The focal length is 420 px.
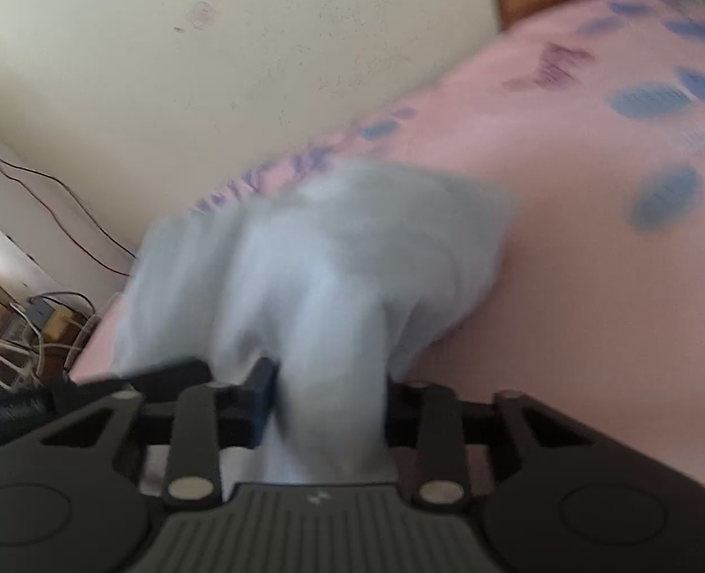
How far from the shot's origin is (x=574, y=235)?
150mm

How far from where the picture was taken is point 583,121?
7.09 inches

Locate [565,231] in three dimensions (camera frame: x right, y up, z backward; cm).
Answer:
(8.7, 2.1, -15.5)

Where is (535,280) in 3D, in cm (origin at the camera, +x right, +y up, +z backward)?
(7.1, 0.2, -15.2)

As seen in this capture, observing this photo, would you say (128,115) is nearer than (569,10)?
No

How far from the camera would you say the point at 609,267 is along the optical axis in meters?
0.132

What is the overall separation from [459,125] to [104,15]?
18.41 inches

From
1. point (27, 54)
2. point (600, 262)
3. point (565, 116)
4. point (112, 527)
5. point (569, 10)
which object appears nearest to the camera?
point (112, 527)

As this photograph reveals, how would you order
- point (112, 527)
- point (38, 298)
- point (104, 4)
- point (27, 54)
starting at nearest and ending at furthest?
point (112, 527)
point (104, 4)
point (27, 54)
point (38, 298)

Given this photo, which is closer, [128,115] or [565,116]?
[565,116]

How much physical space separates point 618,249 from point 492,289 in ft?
0.176

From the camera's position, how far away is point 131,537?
0.145 ft

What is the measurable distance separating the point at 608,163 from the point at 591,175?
1.0 cm

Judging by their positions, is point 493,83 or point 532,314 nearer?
point 532,314

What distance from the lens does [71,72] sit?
1.532 ft

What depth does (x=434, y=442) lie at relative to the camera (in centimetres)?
7.2

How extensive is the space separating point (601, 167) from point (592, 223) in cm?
3.2

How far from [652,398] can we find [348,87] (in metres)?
0.417

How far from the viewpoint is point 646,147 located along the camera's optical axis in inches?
5.55

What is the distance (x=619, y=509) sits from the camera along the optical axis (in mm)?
49

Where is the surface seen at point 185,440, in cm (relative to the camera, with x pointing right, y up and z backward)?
(-2.9, -2.8, -6.8)

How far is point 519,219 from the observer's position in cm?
17.6

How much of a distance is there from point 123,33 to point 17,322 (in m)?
0.785
